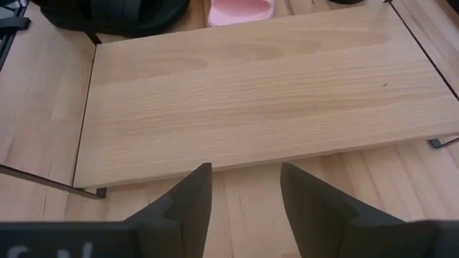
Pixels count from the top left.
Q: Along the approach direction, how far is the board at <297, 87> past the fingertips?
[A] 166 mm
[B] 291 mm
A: A
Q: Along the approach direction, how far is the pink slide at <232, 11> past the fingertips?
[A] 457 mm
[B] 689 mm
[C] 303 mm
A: C
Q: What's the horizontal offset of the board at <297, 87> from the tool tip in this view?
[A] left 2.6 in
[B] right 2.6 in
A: B
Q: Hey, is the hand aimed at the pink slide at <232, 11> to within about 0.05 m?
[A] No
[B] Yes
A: A
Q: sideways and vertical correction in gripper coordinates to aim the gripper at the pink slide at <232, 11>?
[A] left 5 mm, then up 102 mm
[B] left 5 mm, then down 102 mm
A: A
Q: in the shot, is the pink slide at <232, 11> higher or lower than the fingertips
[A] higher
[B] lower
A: A
